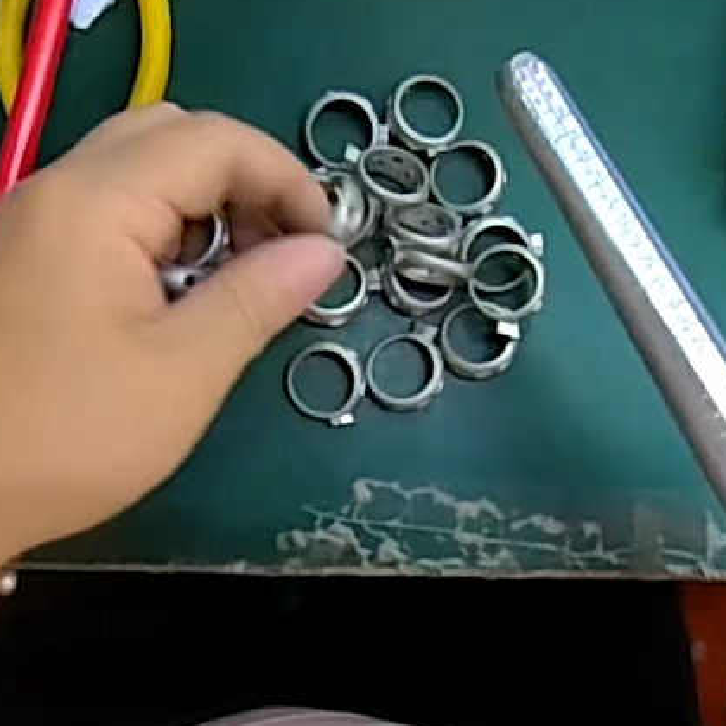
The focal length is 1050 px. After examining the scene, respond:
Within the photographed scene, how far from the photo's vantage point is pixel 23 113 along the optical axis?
0.278 meters

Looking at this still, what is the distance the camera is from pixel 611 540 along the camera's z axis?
11.66 inches

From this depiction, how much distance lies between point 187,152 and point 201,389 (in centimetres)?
5.2

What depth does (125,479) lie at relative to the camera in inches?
8.86

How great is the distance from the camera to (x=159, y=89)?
0.949 ft

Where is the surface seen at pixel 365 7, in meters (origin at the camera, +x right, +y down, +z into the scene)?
(0.001, -0.102, 0.303)

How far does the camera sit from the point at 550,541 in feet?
0.968

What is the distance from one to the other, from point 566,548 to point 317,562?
7.0cm

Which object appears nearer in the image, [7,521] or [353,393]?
[7,521]

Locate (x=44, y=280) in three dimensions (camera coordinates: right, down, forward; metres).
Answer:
(-0.064, -0.016, 0.208)

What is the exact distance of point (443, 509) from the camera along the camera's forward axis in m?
0.294

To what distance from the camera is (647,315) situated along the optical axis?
0.224m

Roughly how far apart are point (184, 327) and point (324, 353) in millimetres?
66

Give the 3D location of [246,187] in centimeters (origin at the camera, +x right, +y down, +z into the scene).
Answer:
(-2.7, -4.0, 23.9)

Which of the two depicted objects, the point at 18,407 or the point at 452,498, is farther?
the point at 452,498

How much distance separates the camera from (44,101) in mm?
278

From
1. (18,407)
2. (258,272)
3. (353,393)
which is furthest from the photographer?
(353,393)

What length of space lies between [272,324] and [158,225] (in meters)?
0.036

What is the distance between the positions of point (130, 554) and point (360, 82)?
14.6cm

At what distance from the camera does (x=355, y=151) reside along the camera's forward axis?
0.945ft

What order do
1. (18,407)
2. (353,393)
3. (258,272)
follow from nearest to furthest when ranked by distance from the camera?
(18,407)
(258,272)
(353,393)

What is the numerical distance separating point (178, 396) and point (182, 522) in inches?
2.82
